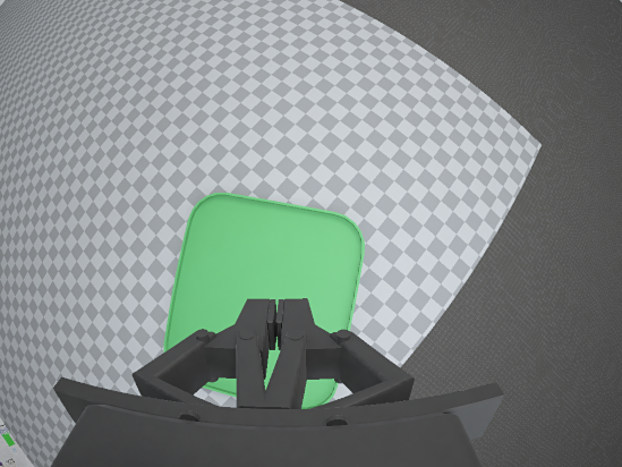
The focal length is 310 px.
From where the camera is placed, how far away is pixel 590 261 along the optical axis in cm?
106.8

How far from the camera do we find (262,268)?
15.27 inches

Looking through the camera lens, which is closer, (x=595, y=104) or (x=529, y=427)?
(x=529, y=427)

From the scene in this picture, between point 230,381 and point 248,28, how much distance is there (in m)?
0.564

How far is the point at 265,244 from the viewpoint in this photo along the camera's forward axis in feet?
1.288

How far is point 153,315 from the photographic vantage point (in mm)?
383

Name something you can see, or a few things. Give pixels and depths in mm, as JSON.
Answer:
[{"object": "tray", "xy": [264, 265], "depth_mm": 388}]

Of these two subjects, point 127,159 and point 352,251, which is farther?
point 127,159

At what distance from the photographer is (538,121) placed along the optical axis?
3.876 feet

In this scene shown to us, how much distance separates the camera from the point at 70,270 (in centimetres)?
39.5

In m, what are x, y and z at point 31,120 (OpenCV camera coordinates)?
(-0.618, -0.243, 0.448)

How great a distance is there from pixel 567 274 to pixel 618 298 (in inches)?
19.00

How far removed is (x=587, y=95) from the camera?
3.977ft

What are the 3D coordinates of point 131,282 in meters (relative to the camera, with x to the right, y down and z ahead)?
(-0.258, 0.073, 0.391)

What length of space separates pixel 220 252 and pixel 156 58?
1.265 ft

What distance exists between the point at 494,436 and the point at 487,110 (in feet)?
4.305

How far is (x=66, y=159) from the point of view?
0.427 m

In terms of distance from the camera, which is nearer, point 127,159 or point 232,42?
point 127,159
